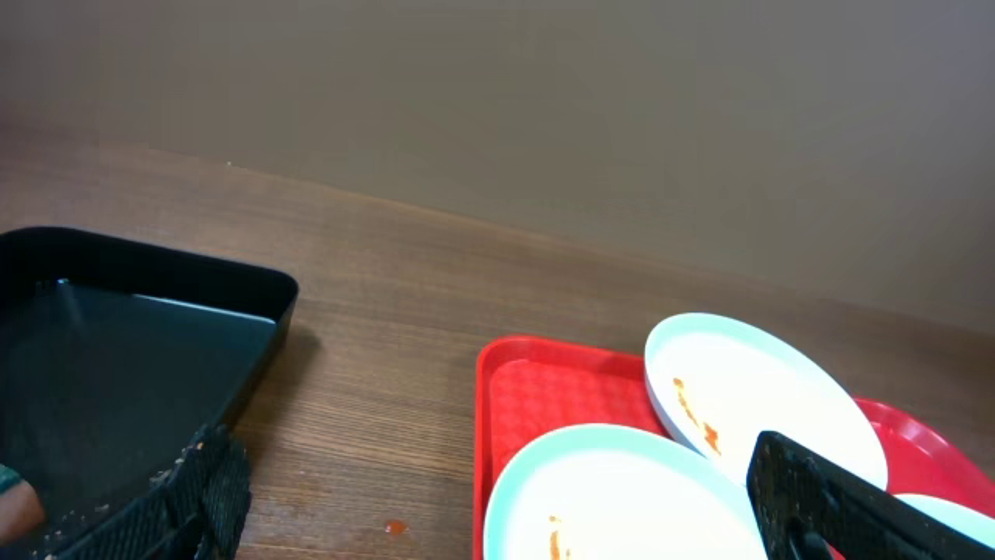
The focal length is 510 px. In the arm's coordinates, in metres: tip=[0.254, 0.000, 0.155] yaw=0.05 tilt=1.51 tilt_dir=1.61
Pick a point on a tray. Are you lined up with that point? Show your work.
Tray: at (554, 383)
Going straight down, the gripper lands: below the image
Offset right in the image ≈ 0.085 m
Offset up in the image ≈ 0.229 m
Image right, in the arm's axes = (cos(yaw), sin(yaw)) = (cos(0.05), sin(0.05)) = (0.999, 0.050)
Image up, in the arm's axes = (-sin(yaw), cos(yaw)) = (-0.050, 0.999)
Move = offset right · image right + offset up · image up = 0.085 · (0.999, 0.050) + 0.229 · (-0.050, 0.999) = (0.073, 0.233) m
Target = tip + move = (0.254, 0.000) + (0.073, 0.233) = (0.327, 0.233) m
Distance to move = √(0.073² + 0.233²) = 0.244 m
Lined up (within 0.02 m)? 0.244 ≥ 0.02, so no
